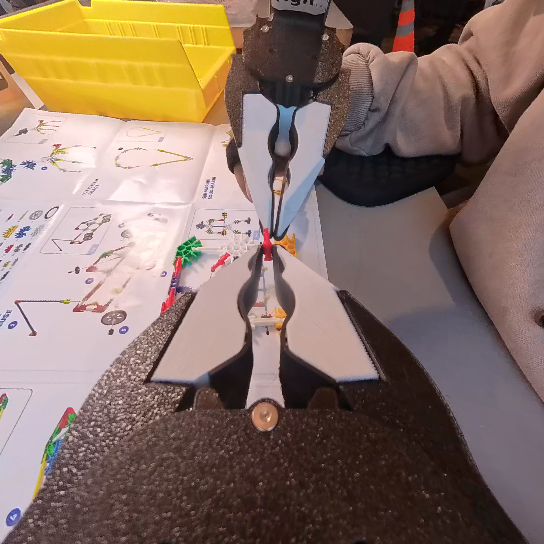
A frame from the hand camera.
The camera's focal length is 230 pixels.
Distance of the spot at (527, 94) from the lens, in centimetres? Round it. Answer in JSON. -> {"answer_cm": 21}
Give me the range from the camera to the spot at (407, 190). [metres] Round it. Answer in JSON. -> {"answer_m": 0.27}
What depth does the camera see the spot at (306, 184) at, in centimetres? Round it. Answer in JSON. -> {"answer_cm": 16}
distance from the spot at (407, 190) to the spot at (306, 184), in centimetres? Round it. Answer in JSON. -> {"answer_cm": 18}
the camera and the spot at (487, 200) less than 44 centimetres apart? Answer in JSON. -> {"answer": true}
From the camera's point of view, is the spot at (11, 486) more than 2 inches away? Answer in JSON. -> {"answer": true}
